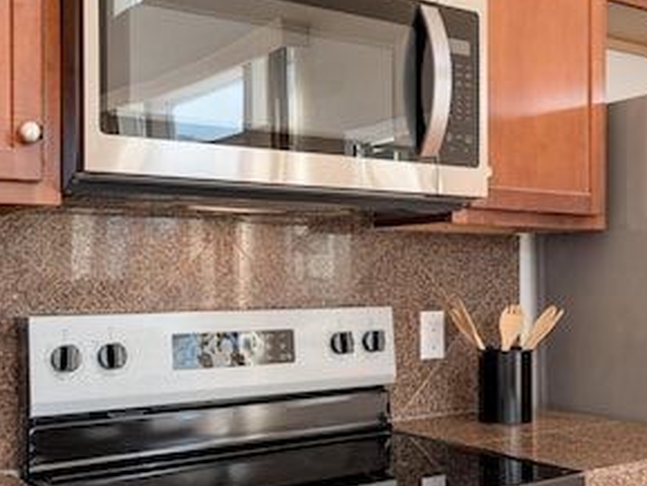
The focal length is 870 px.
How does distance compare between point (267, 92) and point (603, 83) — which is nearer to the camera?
point (267, 92)

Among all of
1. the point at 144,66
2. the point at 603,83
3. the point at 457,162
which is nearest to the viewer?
the point at 144,66

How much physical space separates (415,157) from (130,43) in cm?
54

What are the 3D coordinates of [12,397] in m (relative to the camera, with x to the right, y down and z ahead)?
(-0.55, 0.28, 1.59)

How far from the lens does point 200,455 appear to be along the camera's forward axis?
168cm

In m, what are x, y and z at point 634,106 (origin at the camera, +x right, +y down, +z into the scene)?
(0.72, -0.31, 1.97)

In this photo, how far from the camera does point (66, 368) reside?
61.8 inches

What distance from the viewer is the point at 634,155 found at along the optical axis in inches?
77.3

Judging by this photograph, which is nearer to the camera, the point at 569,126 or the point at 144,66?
the point at 144,66

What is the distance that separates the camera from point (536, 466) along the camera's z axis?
1514 millimetres

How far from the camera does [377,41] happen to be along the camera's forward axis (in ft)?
5.13

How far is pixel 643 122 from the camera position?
1944 millimetres

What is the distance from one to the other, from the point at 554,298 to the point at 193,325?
967 mm

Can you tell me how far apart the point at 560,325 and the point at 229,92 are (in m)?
1.15

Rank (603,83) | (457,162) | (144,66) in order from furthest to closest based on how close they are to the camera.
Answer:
(603,83) > (457,162) > (144,66)

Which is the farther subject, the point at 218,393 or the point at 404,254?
the point at 404,254

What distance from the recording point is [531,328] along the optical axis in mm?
2142

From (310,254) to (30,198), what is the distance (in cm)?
72

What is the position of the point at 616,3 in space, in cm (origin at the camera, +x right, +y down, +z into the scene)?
(71, -58, 208)

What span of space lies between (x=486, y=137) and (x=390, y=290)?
468 millimetres

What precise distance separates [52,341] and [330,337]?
57 centimetres

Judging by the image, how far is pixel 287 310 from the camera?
1847mm

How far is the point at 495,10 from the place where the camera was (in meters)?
1.81
